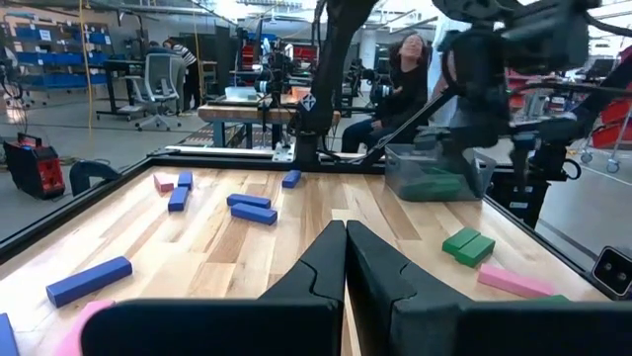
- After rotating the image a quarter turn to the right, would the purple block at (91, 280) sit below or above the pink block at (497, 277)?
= above
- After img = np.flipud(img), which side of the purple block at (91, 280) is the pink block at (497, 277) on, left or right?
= right
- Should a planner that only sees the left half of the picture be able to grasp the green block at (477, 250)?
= no
